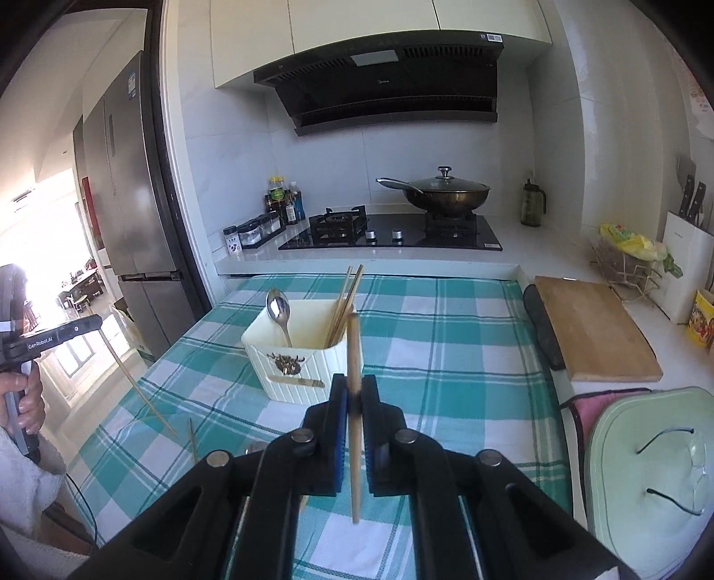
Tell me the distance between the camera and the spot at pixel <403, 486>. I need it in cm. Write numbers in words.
Six centimetres
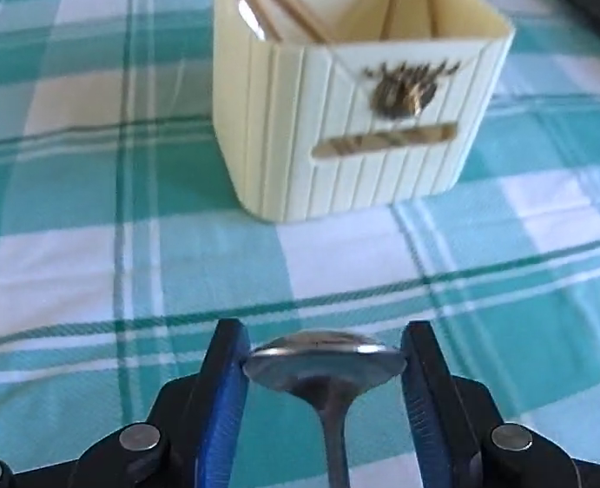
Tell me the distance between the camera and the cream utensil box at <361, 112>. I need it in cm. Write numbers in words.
Twenty-eight centimetres
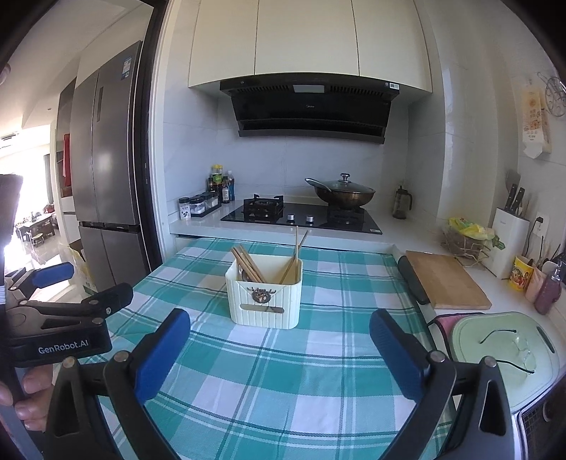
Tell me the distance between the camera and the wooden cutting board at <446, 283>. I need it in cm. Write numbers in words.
Forty-seven centimetres
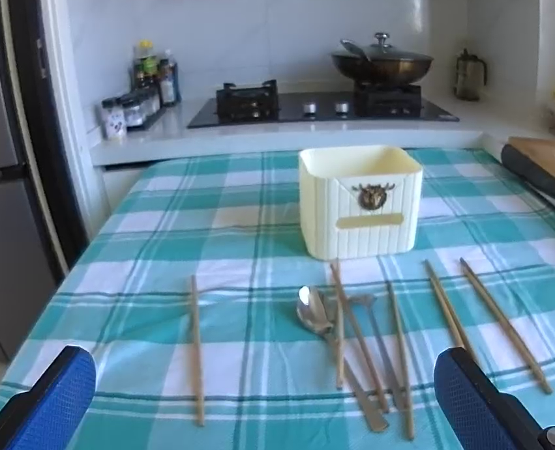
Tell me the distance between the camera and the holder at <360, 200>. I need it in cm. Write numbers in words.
Fifty-two centimetres
